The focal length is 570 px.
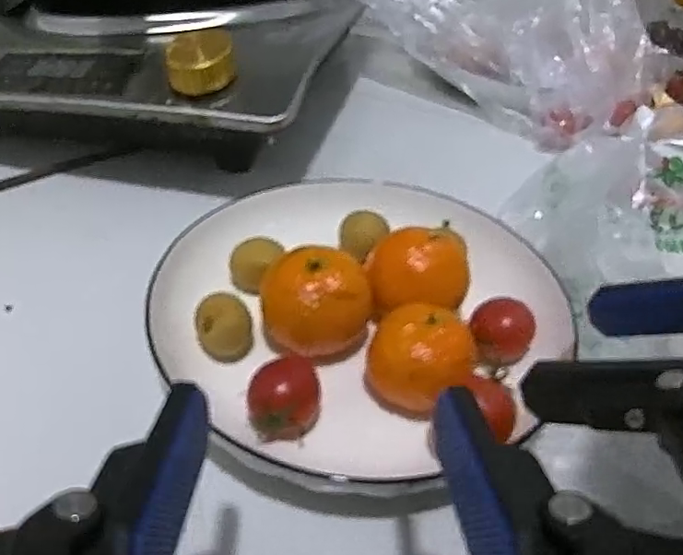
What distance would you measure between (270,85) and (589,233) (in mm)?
209

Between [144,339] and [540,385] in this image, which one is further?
[144,339]

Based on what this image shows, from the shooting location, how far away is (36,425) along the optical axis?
0.650 ft

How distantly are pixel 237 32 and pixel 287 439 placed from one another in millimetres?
276

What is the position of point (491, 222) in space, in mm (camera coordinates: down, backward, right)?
(-27, -276, 75)

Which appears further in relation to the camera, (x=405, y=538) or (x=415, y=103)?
(x=415, y=103)

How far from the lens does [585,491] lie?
7.58 inches

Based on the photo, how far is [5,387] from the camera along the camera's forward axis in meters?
0.210

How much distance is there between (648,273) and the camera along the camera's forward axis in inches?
12.05

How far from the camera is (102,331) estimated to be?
0.794 feet

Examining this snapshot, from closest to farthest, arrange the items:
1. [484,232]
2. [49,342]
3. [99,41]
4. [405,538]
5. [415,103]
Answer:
[405,538], [49,342], [484,232], [99,41], [415,103]

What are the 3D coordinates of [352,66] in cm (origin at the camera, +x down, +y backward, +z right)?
(-21.2, -54.4, 1.2)

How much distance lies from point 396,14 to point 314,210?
0.259m

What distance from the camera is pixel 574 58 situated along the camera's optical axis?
1.323 feet

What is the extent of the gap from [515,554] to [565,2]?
450 millimetres

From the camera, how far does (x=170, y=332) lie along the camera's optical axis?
0.693ft

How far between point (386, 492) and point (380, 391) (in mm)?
46

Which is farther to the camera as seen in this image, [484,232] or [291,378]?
[484,232]

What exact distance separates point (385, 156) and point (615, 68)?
22.1 centimetres

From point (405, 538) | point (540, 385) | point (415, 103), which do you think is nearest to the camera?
point (540, 385)

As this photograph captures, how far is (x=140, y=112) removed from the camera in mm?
293

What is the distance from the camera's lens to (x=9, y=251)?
0.925ft

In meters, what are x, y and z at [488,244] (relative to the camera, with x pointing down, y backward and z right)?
(-0.016, -0.273, 0.073)
